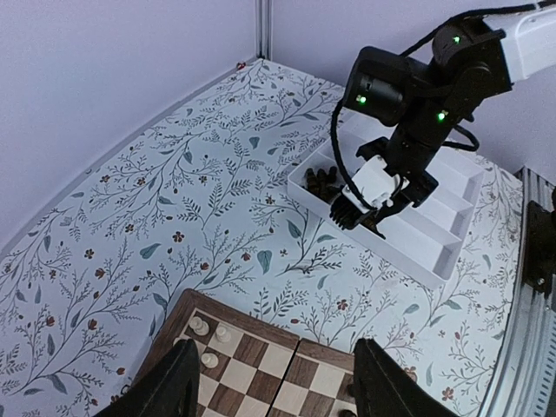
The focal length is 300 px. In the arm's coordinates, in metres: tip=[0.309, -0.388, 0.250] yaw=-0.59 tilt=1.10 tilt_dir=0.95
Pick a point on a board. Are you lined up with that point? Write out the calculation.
Board: at (238, 388)
Going straight down, the gripper lands at: (268, 383)
Offset right in the picture ≈ -0.030 m
Offset up in the picture ≈ -0.007 m
Picture right, in the arm's axes = (cos(yaw), sin(yaw)) = (cos(-0.59), sin(-0.59)) = (0.831, -0.556)
Picture up, in the arm's axes = (-sin(yaw), cos(yaw)) = (0.556, 0.831)
Move = offset right · picture right + offset up · picture up = -0.030 · (0.831, -0.556) + (-0.007) · (0.556, 0.831) = (-0.029, 0.011) m
Goal = tip + move = (0.309, -0.388) + (-0.029, 0.011) = (0.280, -0.377) m
Distance to move = √((-0.029)² + 0.011²) = 0.031 m
Lined up (within 0.02 m)? 0.031 ≥ 0.02, so no
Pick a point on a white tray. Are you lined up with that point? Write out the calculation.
White tray: at (426, 236)
Going straight down, the gripper lands at: (268, 383)
Offset right in the picture ≈ 0.233 m
Offset up in the picture ≈ 0.189 m
Picture right, in the arm's axes = (cos(yaw), sin(yaw)) = (cos(-0.59), sin(-0.59)) = (0.831, -0.556)
Picture up, in the arm's axes = (-sin(yaw), cos(yaw)) = (0.556, 0.831)
Move = offset right · picture right + offset up · picture up = 0.233 · (0.831, -0.556) + 0.189 · (0.556, 0.831) = (0.299, 0.028) m
Goal = tip + move = (0.309, -0.388) + (0.299, 0.028) = (0.608, -0.360) m
Distance to move = √(0.299² + 0.028²) = 0.300 m
Lined up (within 0.02 m)? 0.300 ≥ 0.02, so no
